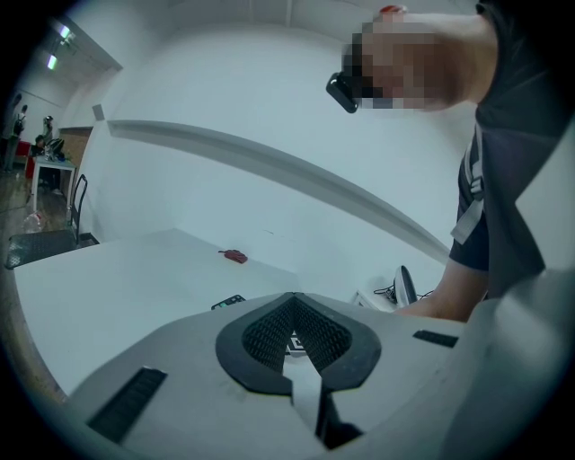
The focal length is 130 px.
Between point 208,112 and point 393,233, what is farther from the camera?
point 393,233

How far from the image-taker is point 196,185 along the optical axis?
0.718m

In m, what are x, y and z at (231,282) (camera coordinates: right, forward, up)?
(-0.263, 0.569, -0.248)

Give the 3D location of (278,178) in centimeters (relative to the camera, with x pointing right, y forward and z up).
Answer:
(-6.0, 73.6, 28.3)

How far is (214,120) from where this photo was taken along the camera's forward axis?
60.6 cm

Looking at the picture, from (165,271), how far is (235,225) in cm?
44.7

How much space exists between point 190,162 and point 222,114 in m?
0.347

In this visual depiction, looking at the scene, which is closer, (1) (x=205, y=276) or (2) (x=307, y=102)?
(1) (x=205, y=276)

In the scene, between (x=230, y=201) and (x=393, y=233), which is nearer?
(x=230, y=201)

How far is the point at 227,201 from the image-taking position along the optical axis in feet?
2.460

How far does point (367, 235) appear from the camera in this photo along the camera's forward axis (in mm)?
842

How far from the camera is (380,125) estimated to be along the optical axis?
26.82 inches

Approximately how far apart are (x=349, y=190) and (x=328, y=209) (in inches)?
7.18

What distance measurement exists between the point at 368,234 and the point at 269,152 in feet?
2.659

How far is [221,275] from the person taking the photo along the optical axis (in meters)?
0.586

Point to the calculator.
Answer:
(226, 303)

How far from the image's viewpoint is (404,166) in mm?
743

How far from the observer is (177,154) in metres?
0.662
